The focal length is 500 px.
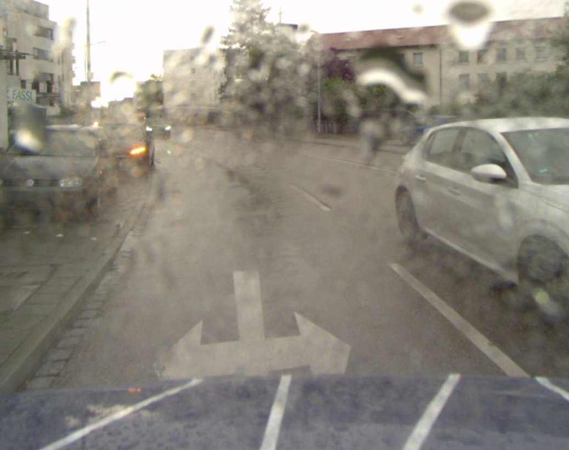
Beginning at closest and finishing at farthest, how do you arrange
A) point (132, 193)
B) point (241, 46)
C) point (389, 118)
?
1. point (132, 193)
2. point (389, 118)
3. point (241, 46)

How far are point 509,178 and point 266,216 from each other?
494 cm

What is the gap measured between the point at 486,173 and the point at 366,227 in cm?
336

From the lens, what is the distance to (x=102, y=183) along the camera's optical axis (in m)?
8.49

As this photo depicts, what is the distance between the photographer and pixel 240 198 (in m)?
10.4

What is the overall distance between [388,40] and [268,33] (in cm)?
1415

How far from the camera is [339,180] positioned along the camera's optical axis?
40.2 feet

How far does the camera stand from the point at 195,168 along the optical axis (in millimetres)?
16050

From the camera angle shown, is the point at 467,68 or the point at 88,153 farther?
the point at 467,68

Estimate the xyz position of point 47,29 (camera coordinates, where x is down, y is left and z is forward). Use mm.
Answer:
(-24277, 29686, 58863)

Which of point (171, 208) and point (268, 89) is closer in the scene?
point (171, 208)

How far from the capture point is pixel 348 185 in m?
11.5

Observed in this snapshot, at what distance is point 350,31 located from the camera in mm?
59197

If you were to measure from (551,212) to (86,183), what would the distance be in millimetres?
6354

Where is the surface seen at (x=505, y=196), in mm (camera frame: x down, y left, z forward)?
(-237, -1765, 3984)

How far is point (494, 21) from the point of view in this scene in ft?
175

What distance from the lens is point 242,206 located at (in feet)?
30.8

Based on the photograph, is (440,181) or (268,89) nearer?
(440,181)

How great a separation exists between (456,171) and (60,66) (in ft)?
224

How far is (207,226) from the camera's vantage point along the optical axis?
8061 millimetres

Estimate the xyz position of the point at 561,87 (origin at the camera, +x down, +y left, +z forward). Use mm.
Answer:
(-9412, -19027, 32828)

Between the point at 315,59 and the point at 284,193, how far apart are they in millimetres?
40371

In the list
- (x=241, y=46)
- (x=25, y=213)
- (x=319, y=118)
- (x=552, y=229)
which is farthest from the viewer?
(x=241, y=46)
